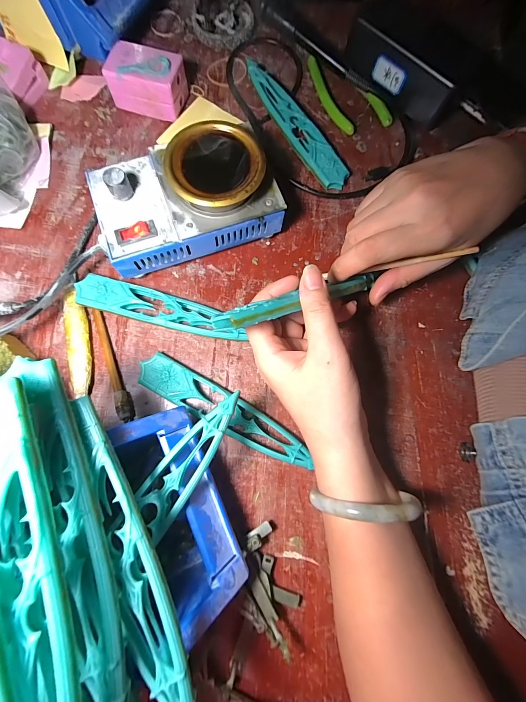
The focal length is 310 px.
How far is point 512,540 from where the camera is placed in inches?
7.65

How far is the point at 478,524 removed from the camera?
21.2cm

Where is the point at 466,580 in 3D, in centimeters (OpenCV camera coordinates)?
(15.6, 17.6, 24.8)

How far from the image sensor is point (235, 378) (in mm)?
267

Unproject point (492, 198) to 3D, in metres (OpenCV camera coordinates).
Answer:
(0.155, -0.104, 0.209)

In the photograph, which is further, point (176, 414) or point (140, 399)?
point (140, 399)

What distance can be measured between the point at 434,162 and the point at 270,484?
0.27 metres

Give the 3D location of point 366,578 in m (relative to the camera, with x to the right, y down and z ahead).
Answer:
(0.062, 0.137, 0.193)

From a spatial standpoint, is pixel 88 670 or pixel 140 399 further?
pixel 140 399

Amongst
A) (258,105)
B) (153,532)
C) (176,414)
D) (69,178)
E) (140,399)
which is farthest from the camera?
(258,105)

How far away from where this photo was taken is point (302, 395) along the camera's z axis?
0.20 m

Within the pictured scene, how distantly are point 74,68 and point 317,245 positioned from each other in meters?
0.32

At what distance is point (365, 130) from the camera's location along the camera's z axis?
12.95 inches

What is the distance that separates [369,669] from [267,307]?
0.728ft

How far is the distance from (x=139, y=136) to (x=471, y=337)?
0.37m

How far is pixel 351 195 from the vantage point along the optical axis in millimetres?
306

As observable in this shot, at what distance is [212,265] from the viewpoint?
28.5 centimetres

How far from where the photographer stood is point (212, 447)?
19.9 centimetres

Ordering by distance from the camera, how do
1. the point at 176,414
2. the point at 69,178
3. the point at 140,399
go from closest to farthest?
the point at 176,414, the point at 140,399, the point at 69,178

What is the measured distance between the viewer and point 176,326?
0.26 meters

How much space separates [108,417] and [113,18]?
376 millimetres

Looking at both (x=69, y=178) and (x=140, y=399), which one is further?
(x=69, y=178)

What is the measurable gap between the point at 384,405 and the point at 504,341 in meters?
0.10
